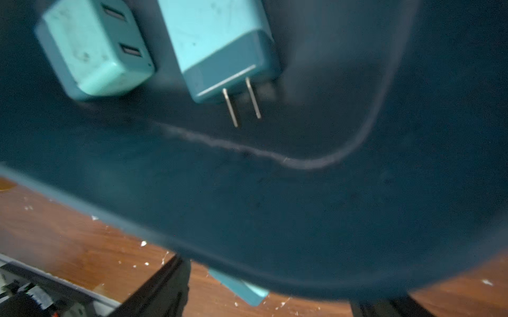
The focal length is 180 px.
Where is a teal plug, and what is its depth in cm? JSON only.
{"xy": [87, 32], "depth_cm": 8.5}
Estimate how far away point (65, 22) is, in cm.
8.7
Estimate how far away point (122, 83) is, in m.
0.098
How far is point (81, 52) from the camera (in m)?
0.089
